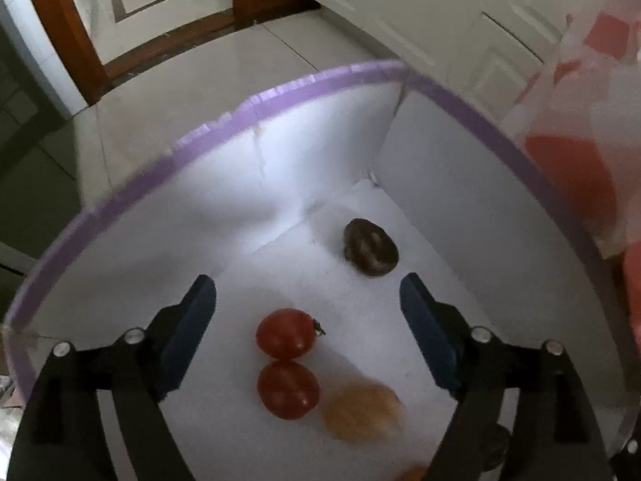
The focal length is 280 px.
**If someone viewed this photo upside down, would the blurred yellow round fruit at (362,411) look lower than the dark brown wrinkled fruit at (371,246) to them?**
no

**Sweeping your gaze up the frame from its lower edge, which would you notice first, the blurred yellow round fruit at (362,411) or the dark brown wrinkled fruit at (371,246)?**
the blurred yellow round fruit

